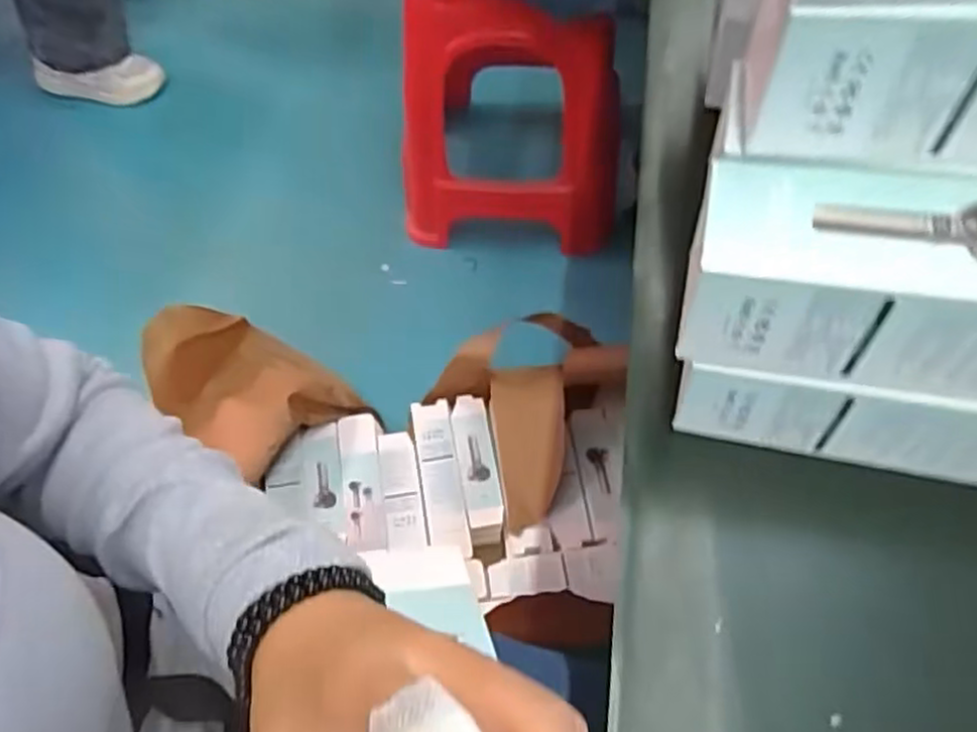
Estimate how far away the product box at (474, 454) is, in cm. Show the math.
Edges: (465, 396), (489, 528)
Real size ≈ 20.7 cm
Size in the image = √((489 - 465)² + (528 - 396)²) = 134 px
Focal length ≈ 730 px
Depth = focal length × real size / size in the image = 730 × 20.7 / 134 = 112.8 cm
